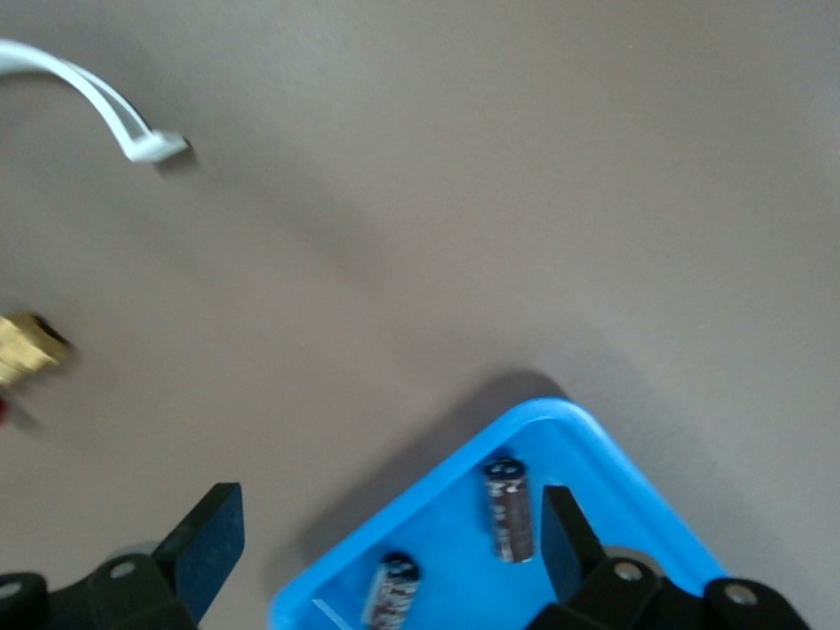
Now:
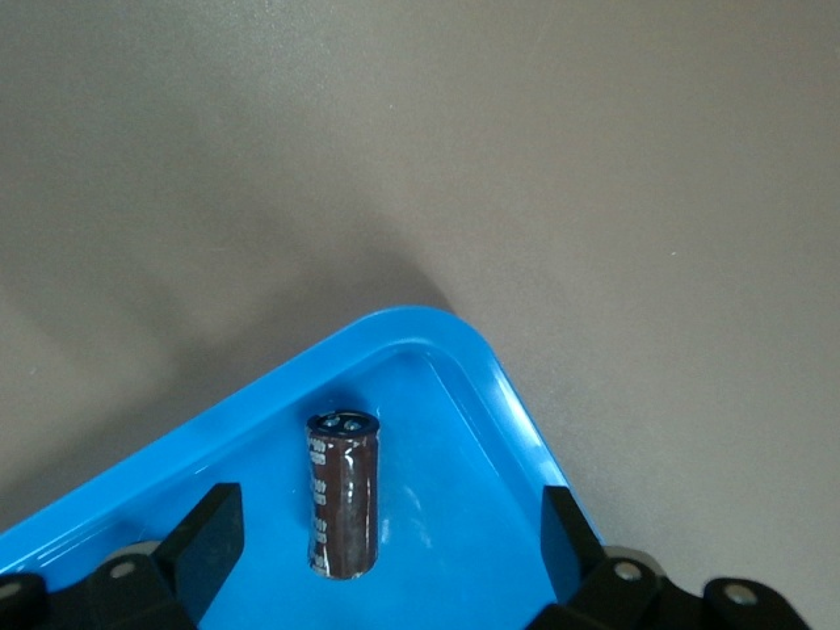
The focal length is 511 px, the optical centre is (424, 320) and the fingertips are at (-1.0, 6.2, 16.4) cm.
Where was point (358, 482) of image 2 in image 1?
[520, 504]
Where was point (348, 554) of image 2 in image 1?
[519, 548]
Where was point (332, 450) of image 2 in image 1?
[504, 487]
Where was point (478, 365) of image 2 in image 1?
[586, 429]
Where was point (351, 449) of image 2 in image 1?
[514, 486]
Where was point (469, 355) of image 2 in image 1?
[580, 424]
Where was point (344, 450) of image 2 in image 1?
[509, 487]
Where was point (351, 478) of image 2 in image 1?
[515, 503]
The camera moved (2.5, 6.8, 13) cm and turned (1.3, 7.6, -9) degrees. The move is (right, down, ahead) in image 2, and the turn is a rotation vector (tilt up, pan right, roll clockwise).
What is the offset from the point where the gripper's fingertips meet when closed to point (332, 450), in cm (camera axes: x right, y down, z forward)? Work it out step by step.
Match in image 1: (504, 487)
Lens distortion: small
Corrected for the turn = (504, 487) rotated by (-1.3, -7.6, 9) degrees = (408, 504)
Parallax in x = 408 − 332 = 76 px
Pixels from centre = 408 − 424 = -16 px
Depth = (focal length × move right − pixels from centre × move ahead) / parallax = (511 × 2.5 − (-16) × 13) / 76 = (1277.5 − (-208)) / 76 = 1485.5 / 76 = 19.5 cm
Right of the camera = (x − centre x) × depth / focal length = (332 − 424) × 19.5 / 511 = -3.5 cm
Down from the camera = (y − centre y) × depth / focal length = (450 − 320) × 19.5 / 511 = 5.0 cm
From the fingertips = (right, down, depth) − fingertips = (-3.5, 5.0, 19.5) − (-1.0, 6.2, 16.4) = (-2.5, -1.2, 3.1) cm
Between the fingers? no
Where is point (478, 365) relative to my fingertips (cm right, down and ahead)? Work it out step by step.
Match in image 1: (586, 429)
Lens distortion: small
Corrected for the turn = (586, 429) rotated by (-1.3, -7.6, 9) degrees = (496, 456)
Parallax in y = 456 − 365 = 91 px
Pixels from centre = 456 − 320 = 136 px
Depth = (focal length × move down − pixels from centre × move ahead) / parallax = (511 × 6.8 − 136 × 13) / 91 = (3474.8 − 1768) / 91 = 1706.8 / 91 = 18.8 cm
Right of the camera = (x − centre x) × depth / focal length = (478 − 424) × 18.8 / 511 = 2.0 cm
Down from the camera = (y − centre y) × depth / focal length = (365 − 320) × 18.8 / 511 = 1.7 cm
From the fingertips = (right, down, depth) − fingertips = (2.0, 1.7, 18.8) − (-1.0, 6.2, 16.4) = (3.0, -4.5, 2.4) cm
Between the fingers? no
